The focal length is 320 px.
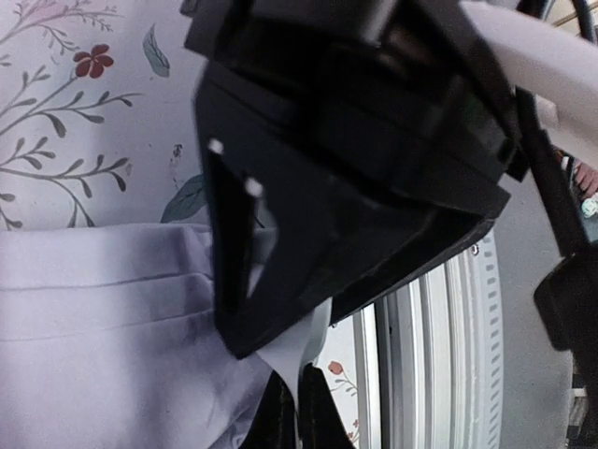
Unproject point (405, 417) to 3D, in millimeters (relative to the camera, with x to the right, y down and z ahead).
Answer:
(65, 118, 157)

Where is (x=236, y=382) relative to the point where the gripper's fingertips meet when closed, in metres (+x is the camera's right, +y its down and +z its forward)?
(-0.022, 0.006, 0.009)

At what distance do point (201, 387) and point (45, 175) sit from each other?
0.092 metres

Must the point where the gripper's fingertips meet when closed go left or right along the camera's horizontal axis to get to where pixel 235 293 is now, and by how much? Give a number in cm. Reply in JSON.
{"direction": "left", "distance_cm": 1.8}

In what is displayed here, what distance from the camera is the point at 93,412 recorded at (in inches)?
2.88

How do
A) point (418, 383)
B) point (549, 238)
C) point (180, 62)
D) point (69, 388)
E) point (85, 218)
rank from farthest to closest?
point (549, 238) > point (418, 383) > point (180, 62) > point (85, 218) > point (69, 388)

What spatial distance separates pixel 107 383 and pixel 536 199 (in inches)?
18.73

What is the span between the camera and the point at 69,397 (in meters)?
0.070

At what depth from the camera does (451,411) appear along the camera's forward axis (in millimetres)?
171

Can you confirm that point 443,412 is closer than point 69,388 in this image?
No

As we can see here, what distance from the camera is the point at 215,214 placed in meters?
0.074

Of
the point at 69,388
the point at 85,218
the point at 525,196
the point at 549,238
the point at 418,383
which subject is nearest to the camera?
the point at 69,388

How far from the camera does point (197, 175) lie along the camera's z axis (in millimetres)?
119

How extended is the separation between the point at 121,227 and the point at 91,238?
0.012 m

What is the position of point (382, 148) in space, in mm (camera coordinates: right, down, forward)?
(10, -8, 36)

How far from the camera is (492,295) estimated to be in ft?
0.723

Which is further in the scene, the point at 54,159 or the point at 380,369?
the point at 380,369

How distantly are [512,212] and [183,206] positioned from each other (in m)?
0.312

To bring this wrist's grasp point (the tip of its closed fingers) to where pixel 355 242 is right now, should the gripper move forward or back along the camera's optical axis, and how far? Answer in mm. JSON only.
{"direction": "back", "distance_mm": 45}

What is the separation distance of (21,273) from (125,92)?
78mm

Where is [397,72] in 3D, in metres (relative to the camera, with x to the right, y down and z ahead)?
(0.011, -0.016, 0.032)

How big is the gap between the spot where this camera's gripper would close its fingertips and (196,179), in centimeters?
8.2

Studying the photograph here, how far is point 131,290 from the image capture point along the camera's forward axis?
0.091 m

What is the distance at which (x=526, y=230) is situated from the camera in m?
0.296

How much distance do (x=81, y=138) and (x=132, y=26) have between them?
61 millimetres

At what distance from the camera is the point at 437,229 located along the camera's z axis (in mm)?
71
